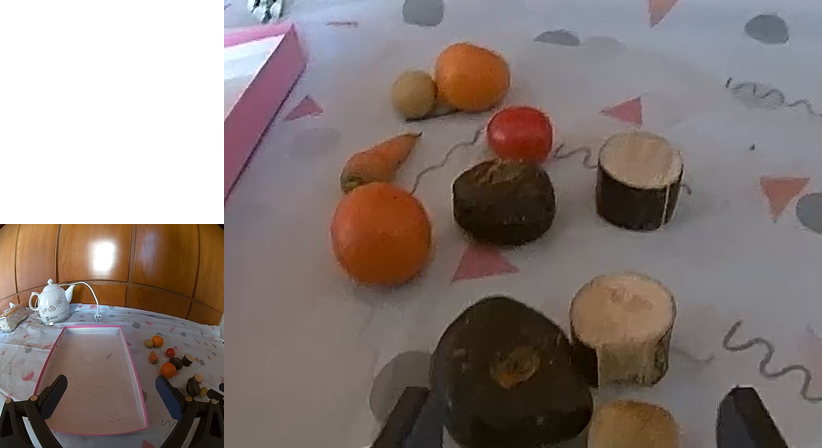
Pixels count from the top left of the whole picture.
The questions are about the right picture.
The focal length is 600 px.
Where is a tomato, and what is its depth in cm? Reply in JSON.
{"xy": [522, 134], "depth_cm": 26.4}
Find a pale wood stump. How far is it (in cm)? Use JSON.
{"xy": [626, 328], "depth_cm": 17.9}
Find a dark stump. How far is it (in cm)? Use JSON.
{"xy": [641, 180], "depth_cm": 23.0}
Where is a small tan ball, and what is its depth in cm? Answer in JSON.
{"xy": [634, 441], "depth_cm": 15.5}
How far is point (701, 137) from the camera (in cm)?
29.0
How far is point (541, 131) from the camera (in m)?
0.266
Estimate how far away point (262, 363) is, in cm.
19.2
